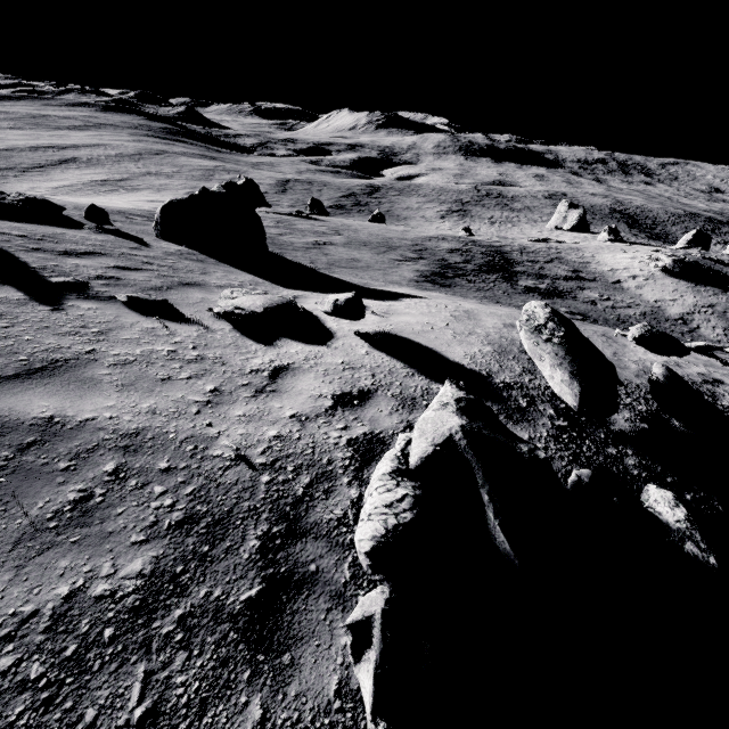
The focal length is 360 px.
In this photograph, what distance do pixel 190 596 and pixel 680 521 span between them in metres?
4.00

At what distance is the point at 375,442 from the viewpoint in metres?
3.48

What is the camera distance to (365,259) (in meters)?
16.3

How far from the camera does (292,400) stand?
3945mm

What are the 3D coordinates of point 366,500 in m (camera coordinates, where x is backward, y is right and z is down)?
(-2.44, 0.01, 0.91)

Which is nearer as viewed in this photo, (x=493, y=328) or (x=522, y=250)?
(x=493, y=328)

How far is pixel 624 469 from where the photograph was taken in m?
3.79

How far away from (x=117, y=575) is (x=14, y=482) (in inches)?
41.4

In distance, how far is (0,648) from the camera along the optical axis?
1.74 meters

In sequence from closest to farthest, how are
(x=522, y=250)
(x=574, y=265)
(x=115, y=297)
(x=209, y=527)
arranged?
(x=209, y=527)
(x=115, y=297)
(x=574, y=265)
(x=522, y=250)

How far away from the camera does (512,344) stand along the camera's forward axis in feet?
23.5

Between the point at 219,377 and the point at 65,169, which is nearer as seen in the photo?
the point at 219,377

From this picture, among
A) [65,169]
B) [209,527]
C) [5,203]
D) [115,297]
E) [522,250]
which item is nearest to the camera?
[209,527]

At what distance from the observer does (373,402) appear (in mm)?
4160

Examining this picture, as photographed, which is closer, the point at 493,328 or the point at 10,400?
the point at 10,400

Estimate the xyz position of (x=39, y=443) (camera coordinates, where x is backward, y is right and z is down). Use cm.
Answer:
(-271, -241, 59)

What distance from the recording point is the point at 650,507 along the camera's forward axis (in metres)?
3.43

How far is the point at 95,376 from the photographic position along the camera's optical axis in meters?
3.57

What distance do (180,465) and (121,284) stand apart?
4844 millimetres

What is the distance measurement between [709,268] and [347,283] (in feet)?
107

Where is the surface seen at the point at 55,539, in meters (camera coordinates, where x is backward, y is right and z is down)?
(-2.20, -1.87, 1.06)

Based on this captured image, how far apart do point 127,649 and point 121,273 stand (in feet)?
21.9

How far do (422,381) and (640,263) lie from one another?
3111cm
